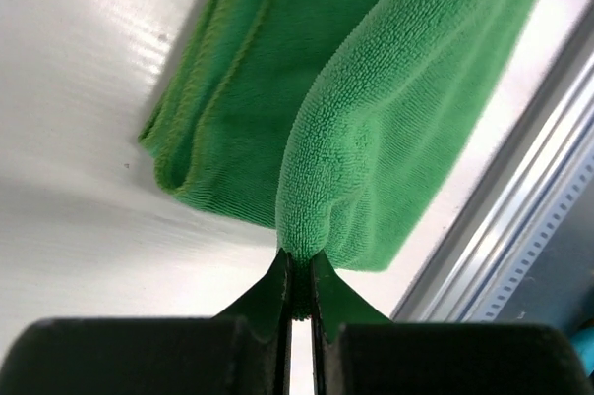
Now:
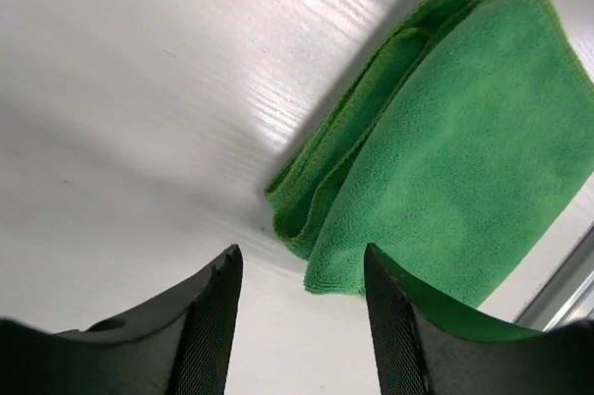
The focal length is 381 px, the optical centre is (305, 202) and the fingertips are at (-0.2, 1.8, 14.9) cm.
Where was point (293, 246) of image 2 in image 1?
[182, 197]
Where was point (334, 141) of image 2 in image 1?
[209, 63]
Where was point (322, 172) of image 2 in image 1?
[202, 104]
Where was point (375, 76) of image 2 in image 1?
out of view
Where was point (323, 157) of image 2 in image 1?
[200, 86]
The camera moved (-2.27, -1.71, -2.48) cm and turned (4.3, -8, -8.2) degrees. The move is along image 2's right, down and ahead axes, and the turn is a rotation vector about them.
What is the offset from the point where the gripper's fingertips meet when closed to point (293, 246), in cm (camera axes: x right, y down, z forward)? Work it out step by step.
Match in image 1: (182, 197)
Lens distortion: small
Without the rotation = (182, 197) rotated by (-4.3, 8, 8.2) degrees = (238, 212)
Shift in x = 238 − 293 = -55 px
Pixels from centre = 238 − 305 = -67 px
Depth = (focal length × move right − pixels from centre × move ahead) ÷ shift = (381 × (-2.27) − (-67) × (-2.48)) ÷ (-55) = (-864.87 − 166.16) ÷ (-55) = -1031.03 ÷ (-55) = 18.7 cm
Right of the camera = (x − centre x) × depth ÷ focal length = (293 − 305) × 18.7 ÷ 381 = -0.6 cm
Down from the camera = (y − centre y) × depth ÷ focal length = (246 − 202) × 18.7 ÷ 381 = 2.2 cm
From the fingertips = (right, down, depth) − fingertips = (-0.6, 2.2, 18.7) − (-0.2, 1.8, 14.9) = (-0.4, 0.4, 3.8) cm
Between the fingers? no
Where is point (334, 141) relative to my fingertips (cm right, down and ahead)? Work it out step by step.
Match in image 1: (209, 63)
Lens distortion: small
Without the rotation = (209, 63) rotated by (-4.3, 8, 8.2) degrees = (283, 89)
Shift in y = 89 − 141 = -52 px
Pixels from centre = 89 − 202 = -113 px
Depth = (focal length × move down − pixels from centre × move ahead) ÷ shift = (381 × (-1.71) − (-113) × (-2.48)) ÷ (-52) = (-651.51 − 280.24) ÷ (-52) = -931.75 ÷ (-52) = 17.9 cm
Right of the camera = (x − centre x) × depth ÷ focal length = (334 − 305) × 17.9 ÷ 381 = 1.4 cm
Down from the camera = (y − centre y) × depth ÷ focal length = (141 − 202) × 17.9 ÷ 381 = -2.9 cm
From the fingertips = (right, down, depth) − fingertips = (1.4, -2.9, 17.9) − (-0.2, 1.8, 14.9) = (1.6, -4.7, 3.0) cm
Between the fingers? no
